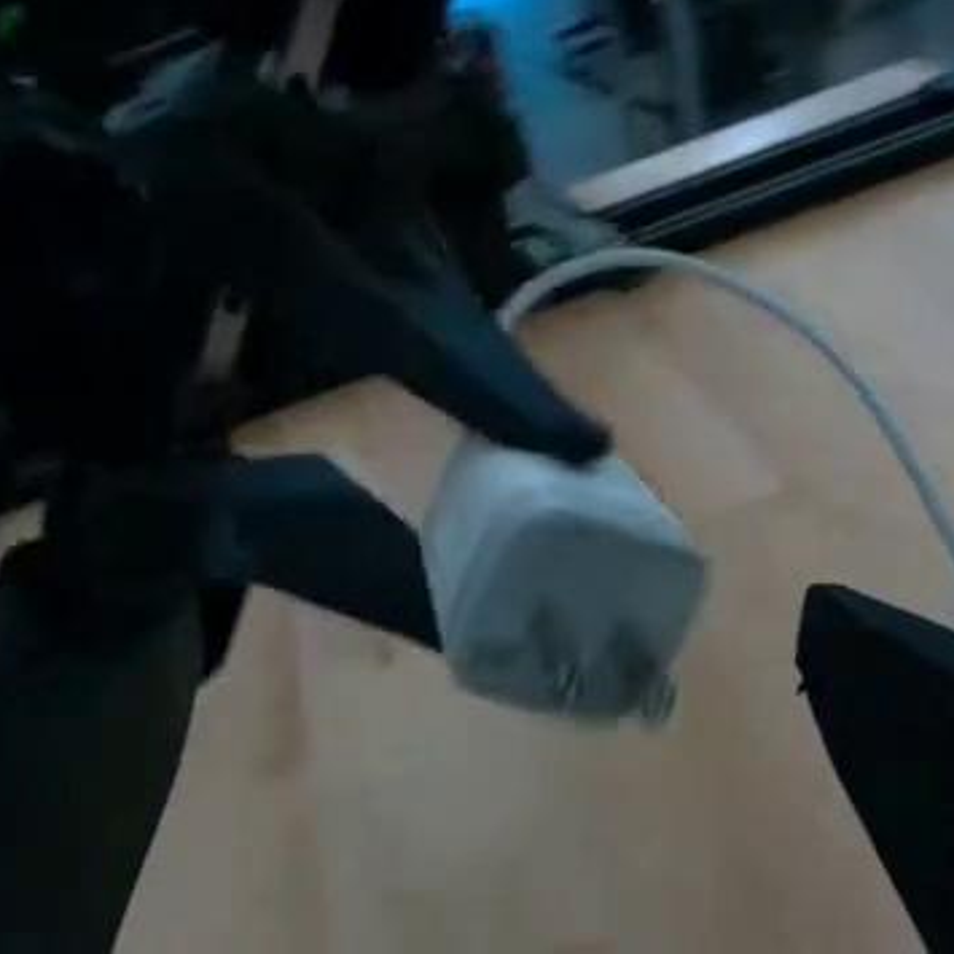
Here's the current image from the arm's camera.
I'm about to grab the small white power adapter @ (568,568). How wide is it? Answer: roughly 1.5 in
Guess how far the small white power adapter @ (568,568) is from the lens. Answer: roughly 4.4 in
